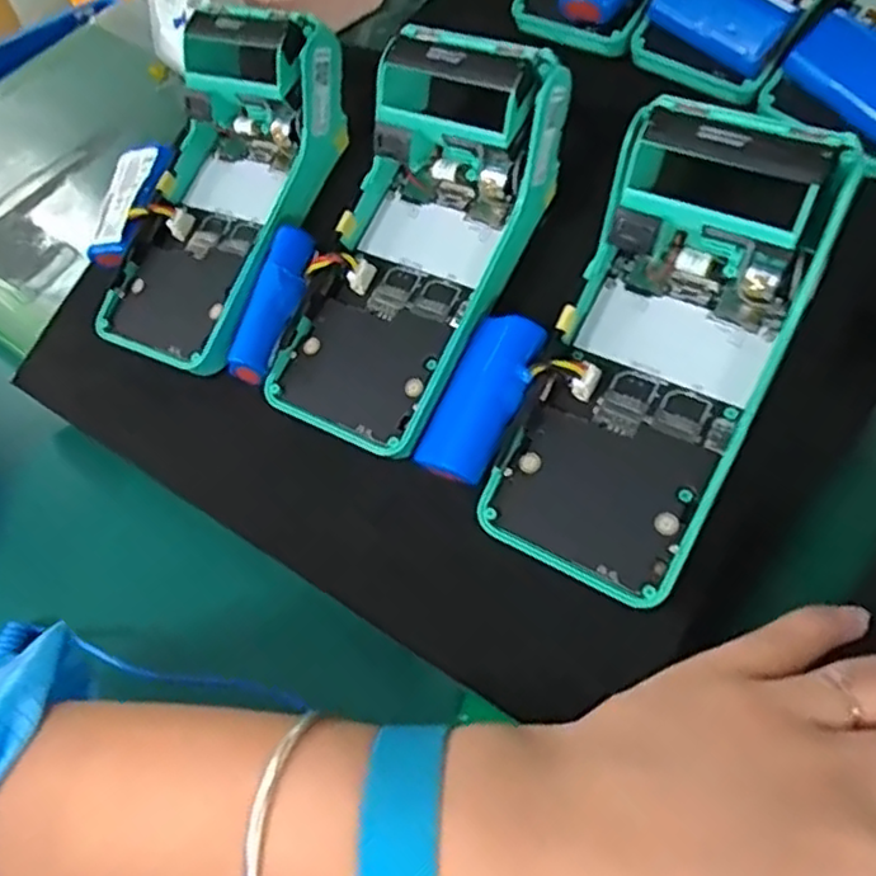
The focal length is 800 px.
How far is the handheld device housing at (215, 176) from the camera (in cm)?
38.2
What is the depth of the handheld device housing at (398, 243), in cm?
34.1
